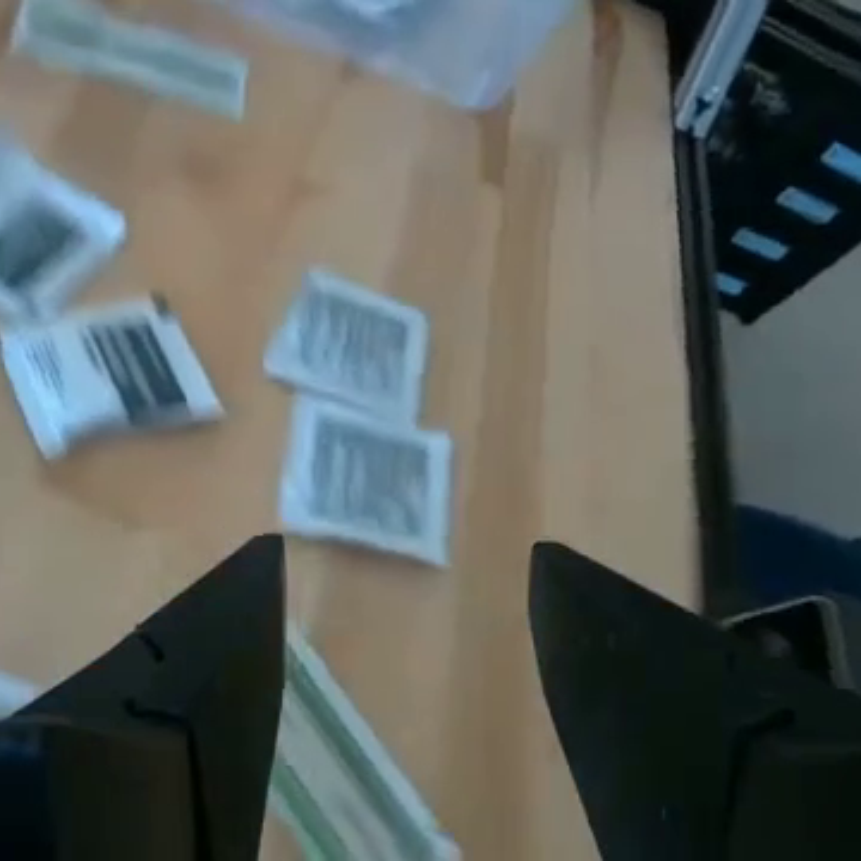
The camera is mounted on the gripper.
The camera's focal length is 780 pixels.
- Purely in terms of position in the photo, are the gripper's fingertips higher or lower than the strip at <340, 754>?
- Higher.
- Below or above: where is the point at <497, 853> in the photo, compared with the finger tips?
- Below.
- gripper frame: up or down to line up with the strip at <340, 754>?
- Down.
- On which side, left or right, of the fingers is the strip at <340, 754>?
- Left.
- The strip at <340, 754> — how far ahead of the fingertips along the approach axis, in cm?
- Approx. 7.4cm.
